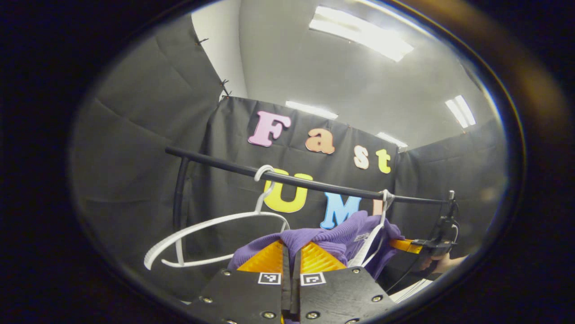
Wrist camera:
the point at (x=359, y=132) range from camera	125.9 cm
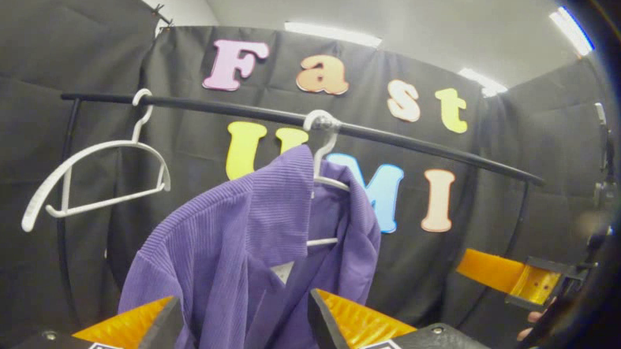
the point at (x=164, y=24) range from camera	110.7 cm
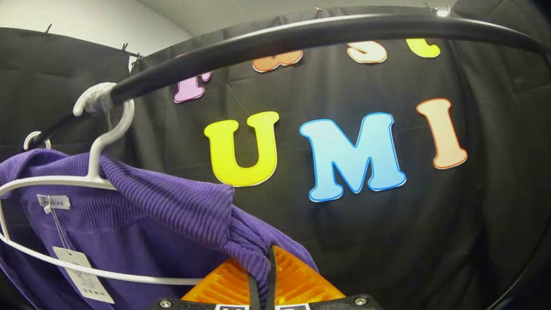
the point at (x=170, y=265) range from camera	14.8 cm
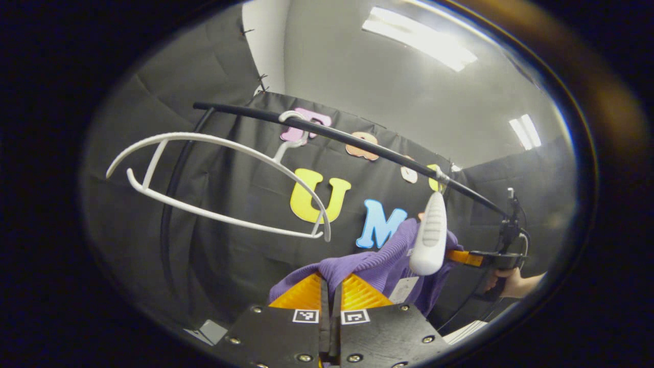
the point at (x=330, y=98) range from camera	253.6 cm
